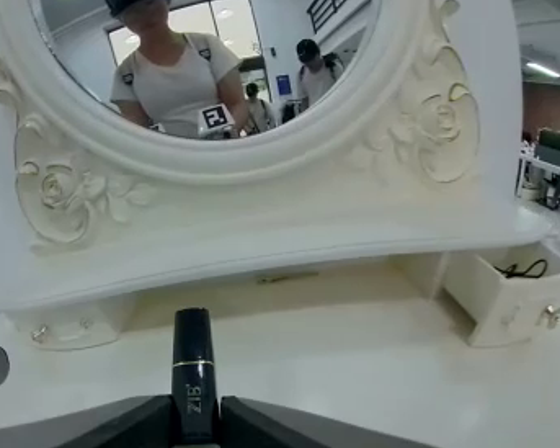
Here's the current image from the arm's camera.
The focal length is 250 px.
When the surface at <283, 303> and the black lipstick located at <195, 360> are compared by distance to the camera, the closer is the black lipstick located at <195, 360>.
The camera's distance to the surface at <180, 373> comes out to 96 mm.
The vector from the surface at <283, 303> to the black lipstick located at <195, 360> has a length of 204 mm.
From the look of it, the surface at <118, 156> is 252 mm from the camera.
The distance from the camera to the surface at <262, 278> is 344 mm.
Of the two, the surface at <397, 277> and the surface at <408, 367>, the one nearest the camera is the surface at <408, 367>.
